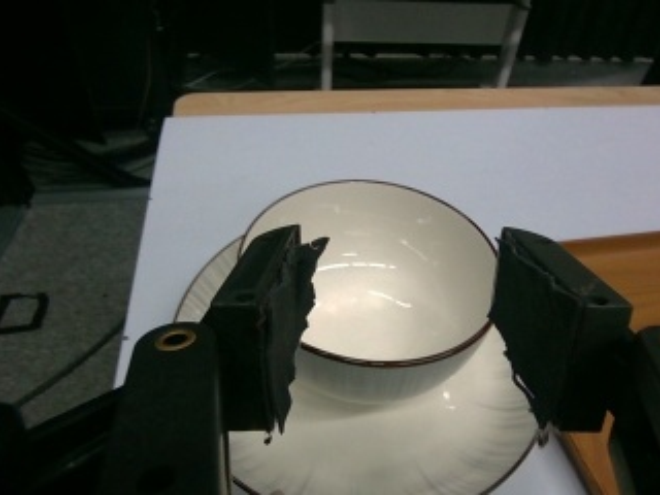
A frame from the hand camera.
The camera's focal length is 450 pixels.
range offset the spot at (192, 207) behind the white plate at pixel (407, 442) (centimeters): 12.8
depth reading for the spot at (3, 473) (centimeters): 5.3
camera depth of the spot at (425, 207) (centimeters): 23.3
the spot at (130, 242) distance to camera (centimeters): 123.1
